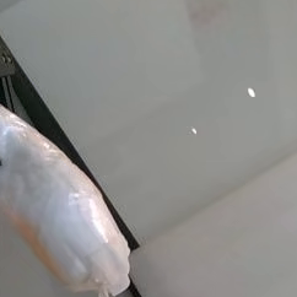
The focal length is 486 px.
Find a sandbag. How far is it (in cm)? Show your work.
Pixel: (53, 201)
Edge pixels: (8, 215), (68, 157)
Size in pixels = sqrt((68 - 8)^2 + (215 - 157)^2) = 83 px
Actual size ≈ 4.2 cm
Depth = focal length * actual size / size in pixels = 486 * 4.2 / 83 = 24.6 cm
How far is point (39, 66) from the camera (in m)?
1.474
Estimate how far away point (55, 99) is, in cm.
131.3
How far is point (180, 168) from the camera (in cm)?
95.9
